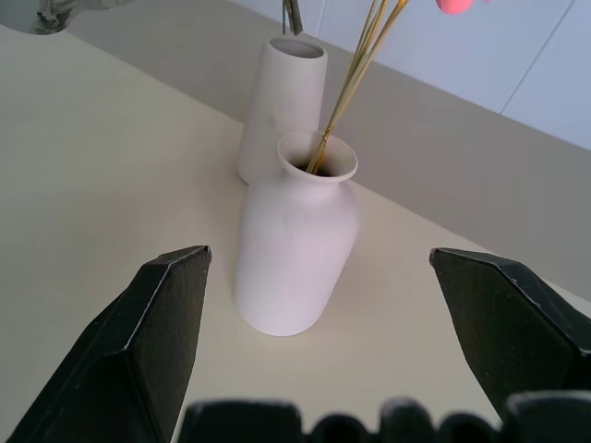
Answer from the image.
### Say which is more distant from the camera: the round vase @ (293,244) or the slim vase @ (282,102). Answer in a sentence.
Given the round vase @ (293,244) and the slim vase @ (282,102), the farther one from the lens is the slim vase.

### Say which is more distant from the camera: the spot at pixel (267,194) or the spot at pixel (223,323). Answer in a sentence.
Given the spot at pixel (267,194) and the spot at pixel (223,323), the farther one from the lens is the spot at pixel (223,323).

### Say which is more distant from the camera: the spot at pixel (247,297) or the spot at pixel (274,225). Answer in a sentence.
Given the spot at pixel (247,297) and the spot at pixel (274,225), the farther one from the lens is the spot at pixel (247,297).

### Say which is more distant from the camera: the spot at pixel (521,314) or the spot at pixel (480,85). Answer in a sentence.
Given the spot at pixel (521,314) and the spot at pixel (480,85), the farther one from the lens is the spot at pixel (480,85).

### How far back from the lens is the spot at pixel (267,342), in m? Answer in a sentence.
In camera coordinates, the spot at pixel (267,342) has a depth of 0.276m.

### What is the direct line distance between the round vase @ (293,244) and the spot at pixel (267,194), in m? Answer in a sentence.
The segment joining the round vase @ (293,244) and the spot at pixel (267,194) has a length of 0.034m.

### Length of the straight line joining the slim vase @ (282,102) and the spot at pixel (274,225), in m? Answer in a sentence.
The actual distance between the slim vase @ (282,102) and the spot at pixel (274,225) is close to 0.150m.

